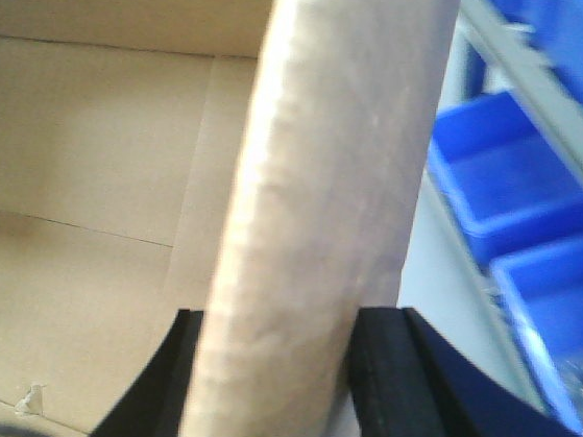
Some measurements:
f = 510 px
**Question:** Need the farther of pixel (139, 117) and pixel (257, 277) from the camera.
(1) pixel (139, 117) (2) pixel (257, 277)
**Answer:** 1

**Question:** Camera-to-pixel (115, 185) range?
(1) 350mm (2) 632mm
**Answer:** 1

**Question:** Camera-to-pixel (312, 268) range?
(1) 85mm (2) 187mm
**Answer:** 1

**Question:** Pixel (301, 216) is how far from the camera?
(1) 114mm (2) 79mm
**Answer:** 2

